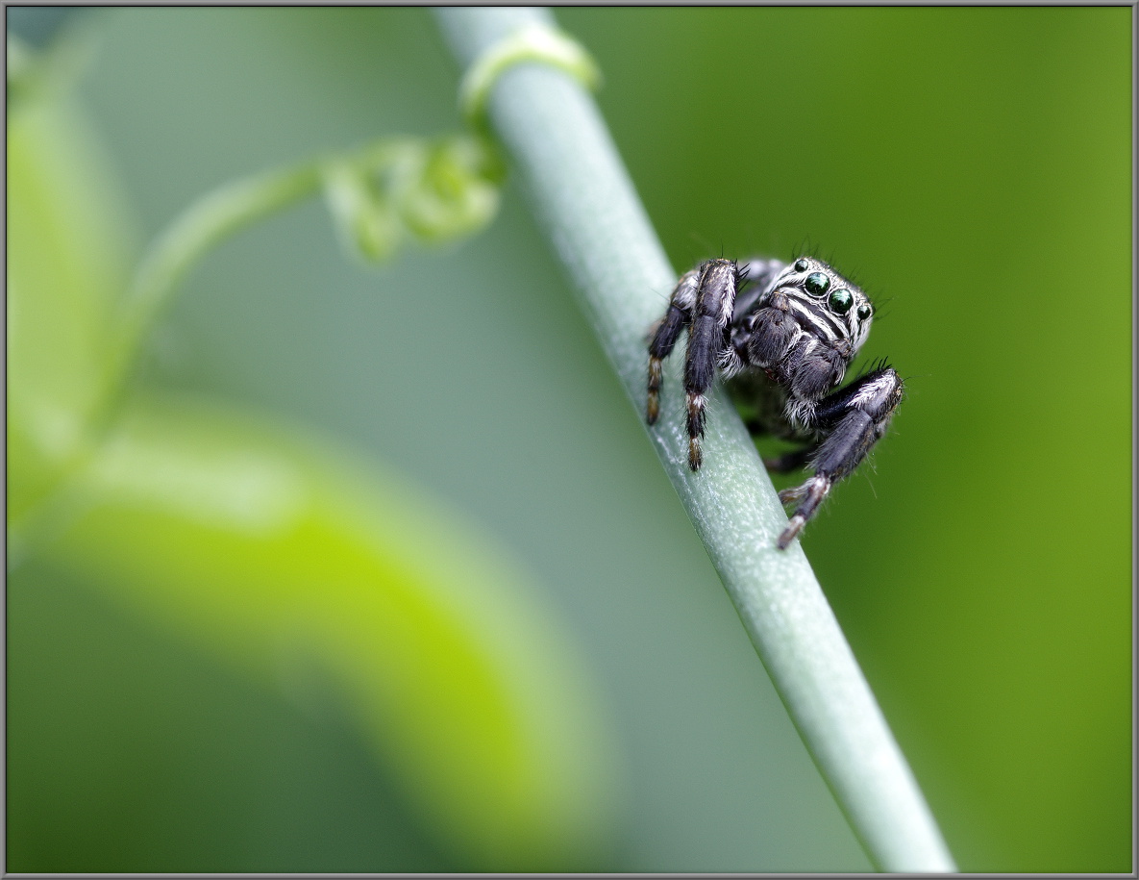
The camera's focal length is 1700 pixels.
the depth at the spider at pixel (779,366) (centimeters)? Round it. Leave out the unit.
=> 4
Give me the direct distance from the green plant stem at pixel (731,459) to the spider at pixel (779,366). I need it in centimeters. Round it. Leave out the unit.
=> 1
